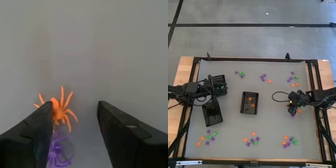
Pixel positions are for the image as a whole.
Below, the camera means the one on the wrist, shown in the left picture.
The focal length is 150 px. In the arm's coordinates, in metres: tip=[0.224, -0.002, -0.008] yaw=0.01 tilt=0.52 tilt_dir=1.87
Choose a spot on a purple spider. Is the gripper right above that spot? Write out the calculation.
Purple spider: at (60, 149)
Where the gripper would land: (76, 109)
Error right in the image: about -0.012 m
Error up in the image: about -0.029 m
Image right, in the arm's axes = (cos(yaw), sin(yaw)) = (cos(0.01), sin(0.01)) = (1.000, 0.010)
Image up, in the arm's axes = (-sin(yaw), cos(yaw)) = (-0.010, 1.000)
Move = error right * image right + error up * image up = -0.012 * (1.000, 0.010) + (-0.029) * (-0.010, 1.000) = (-0.012, -0.029) m
Goal = tip + move = (0.224, -0.002) + (-0.012, -0.029) = (0.212, -0.031) m
Length of the move = sqrt((-0.012)^2 + (-0.029)^2) = 0.031 m
Lined up (within 0.02 m)? 0.031 >= 0.02, so no
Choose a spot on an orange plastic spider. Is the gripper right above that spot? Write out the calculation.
Orange plastic spider: at (58, 108)
Where the gripper would land: (76, 109)
Error right in the image: about -0.013 m
Error up in the image: about 0.000 m
Image right, in the arm's axes = (cos(yaw), sin(yaw)) = (cos(0.01), sin(0.01)) = (1.000, 0.010)
Image up, in the arm's axes = (-sin(yaw), cos(yaw)) = (-0.010, 1.000)
Move = error right * image right + error up * image up = -0.013 * (1.000, 0.010) + 0.000 * (-0.010, 1.000) = (-0.013, 0.000) m
Goal = tip + move = (0.224, -0.002) + (-0.013, 0.000) = (0.211, -0.002) m
Length of the move = sqrt((-0.013)^2 + 0.000^2) = 0.013 m
Lined up (within 0.02 m)? 0.013 < 0.02, so yes
